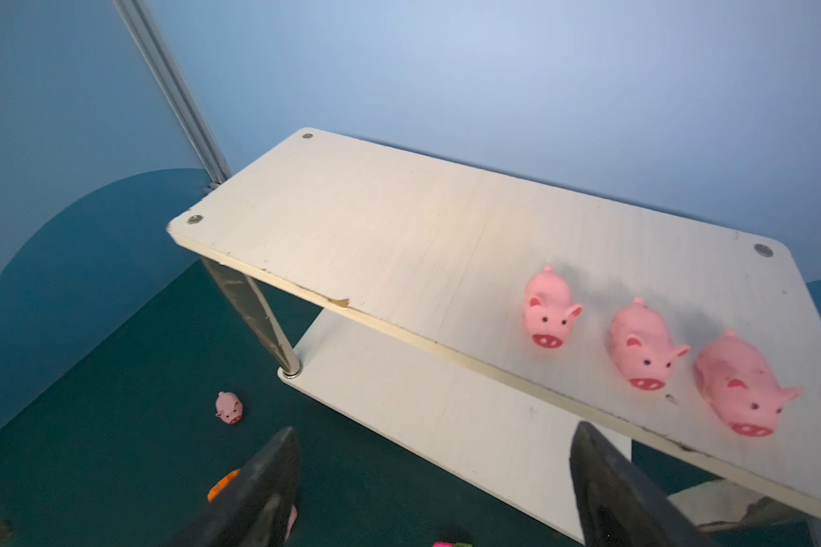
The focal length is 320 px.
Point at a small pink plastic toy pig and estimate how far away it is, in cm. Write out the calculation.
Pixel: (741, 389)
Opposite edges: (717, 414), (765, 359)
Size in the image = √((765 − 717)² + (414 − 359)²) = 73 px
Actual size ≈ 3.8 cm
Distance = focal length × actual size ÷ size in the image = 320 × 3.8 ÷ 73 = 16.7 cm
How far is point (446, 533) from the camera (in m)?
0.418
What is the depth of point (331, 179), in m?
0.330
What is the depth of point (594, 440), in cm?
8.7
